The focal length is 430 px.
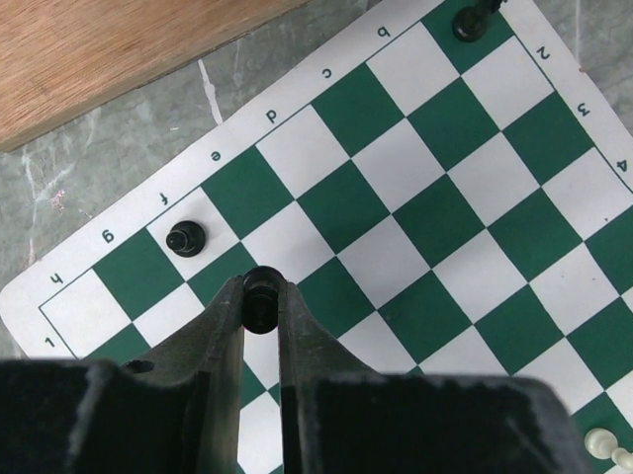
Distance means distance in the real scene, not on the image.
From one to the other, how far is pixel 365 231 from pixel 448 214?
4.6 cm

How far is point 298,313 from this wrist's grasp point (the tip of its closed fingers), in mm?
43

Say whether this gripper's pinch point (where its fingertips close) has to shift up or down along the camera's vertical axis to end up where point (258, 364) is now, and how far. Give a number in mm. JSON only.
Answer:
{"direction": "down", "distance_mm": 51}

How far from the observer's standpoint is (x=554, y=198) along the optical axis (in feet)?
0.787

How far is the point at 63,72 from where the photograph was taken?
0.686 ft

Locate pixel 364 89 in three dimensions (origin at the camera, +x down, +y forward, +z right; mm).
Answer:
(-79, 232, 25)

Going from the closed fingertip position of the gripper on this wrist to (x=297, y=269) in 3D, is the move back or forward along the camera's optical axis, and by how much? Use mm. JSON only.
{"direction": "forward", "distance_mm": 82}

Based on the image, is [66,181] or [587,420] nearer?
[66,181]

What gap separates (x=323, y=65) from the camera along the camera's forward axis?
0.230 m

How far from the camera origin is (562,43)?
0.239 m

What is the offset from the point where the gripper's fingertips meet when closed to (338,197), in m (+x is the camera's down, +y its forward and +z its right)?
(-0.040, 0.084, 0.030)

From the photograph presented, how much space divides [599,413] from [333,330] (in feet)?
0.501

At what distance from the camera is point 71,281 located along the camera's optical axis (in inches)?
8.75

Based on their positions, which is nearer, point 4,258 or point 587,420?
point 4,258

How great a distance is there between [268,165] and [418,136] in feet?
0.270

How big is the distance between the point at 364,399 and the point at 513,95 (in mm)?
245

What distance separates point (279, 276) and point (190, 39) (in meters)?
0.139

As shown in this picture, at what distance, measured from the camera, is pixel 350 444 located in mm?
31

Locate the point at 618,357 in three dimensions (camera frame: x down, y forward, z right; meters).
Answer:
(0.066, 0.244, 0.164)

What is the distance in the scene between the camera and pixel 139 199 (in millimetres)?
224

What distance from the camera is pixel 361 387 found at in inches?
1.32

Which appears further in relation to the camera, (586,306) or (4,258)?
(586,306)

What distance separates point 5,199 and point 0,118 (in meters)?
0.044

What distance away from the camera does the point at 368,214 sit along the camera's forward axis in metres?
0.233

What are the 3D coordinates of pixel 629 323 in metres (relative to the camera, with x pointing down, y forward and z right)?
(0.047, 0.244, 0.170)
